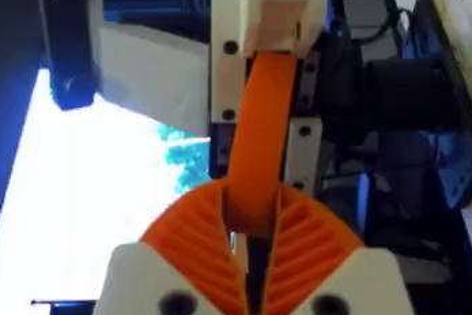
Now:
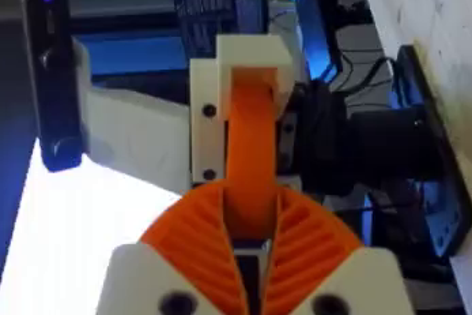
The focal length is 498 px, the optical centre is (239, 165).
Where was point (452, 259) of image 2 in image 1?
[464, 211]
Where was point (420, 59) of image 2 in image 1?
[439, 7]
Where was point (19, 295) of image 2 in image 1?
[10, 261]
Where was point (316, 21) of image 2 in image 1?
out of view
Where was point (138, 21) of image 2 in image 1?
out of view
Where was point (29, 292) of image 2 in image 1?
[19, 259]
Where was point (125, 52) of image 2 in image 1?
hidden
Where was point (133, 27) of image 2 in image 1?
out of view
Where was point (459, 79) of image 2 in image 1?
out of view
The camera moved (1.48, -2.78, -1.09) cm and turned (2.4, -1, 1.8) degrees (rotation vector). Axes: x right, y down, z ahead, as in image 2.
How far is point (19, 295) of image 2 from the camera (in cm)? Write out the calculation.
Same point in image 1: (10, 261)
Lens distortion: small
Without the rotation = (10, 261) rotated by (-2.4, 1, -1.8) degrees = (22, 289)
Parallax in y = 289 - 295 = -6 px, too small to triangulate
Estimated depth ≈ 241.2 cm
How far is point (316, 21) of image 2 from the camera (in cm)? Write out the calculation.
Same point in image 1: out of view, so can't triangulate
Estimated depth ≈ 105.5 cm
